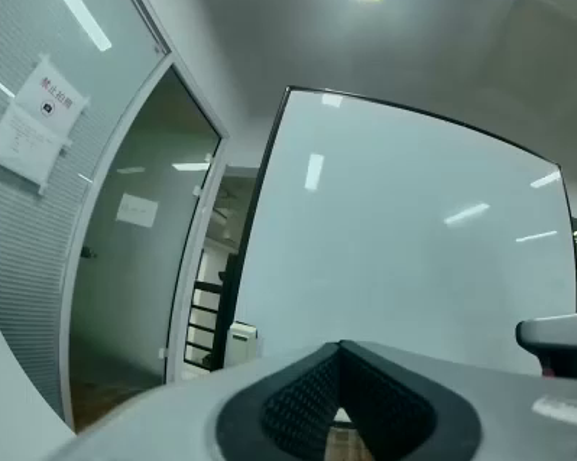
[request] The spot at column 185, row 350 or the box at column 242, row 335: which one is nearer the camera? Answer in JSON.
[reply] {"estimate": "box at column 242, row 335"}
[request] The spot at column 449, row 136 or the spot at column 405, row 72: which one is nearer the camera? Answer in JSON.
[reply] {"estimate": "spot at column 449, row 136"}
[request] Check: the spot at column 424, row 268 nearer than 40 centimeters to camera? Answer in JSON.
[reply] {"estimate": false}
